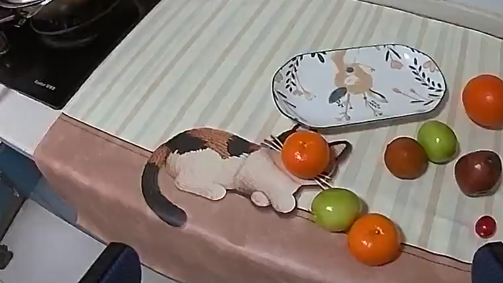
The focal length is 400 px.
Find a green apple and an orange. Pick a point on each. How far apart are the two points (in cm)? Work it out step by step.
Green apple: at (335, 207), depth ≈ 47.9 cm
Orange: at (372, 237), depth ≈ 45.3 cm
Difference in the image plane ≈ 5.2 cm
Depth difference = 47.9 - 45.3 = 2.6 cm
Straight-line distance = sqrt(difference in the image plane^2 + depth difference^2) = sqrt(5.2^2 + 2.6^2) = 5.8 cm
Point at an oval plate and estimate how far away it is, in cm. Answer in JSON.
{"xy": [335, 88], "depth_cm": 64.8}
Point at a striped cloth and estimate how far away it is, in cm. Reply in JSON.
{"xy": [204, 58], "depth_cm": 70.6}
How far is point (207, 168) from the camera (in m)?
0.565
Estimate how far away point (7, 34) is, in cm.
75.8
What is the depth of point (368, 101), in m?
0.629
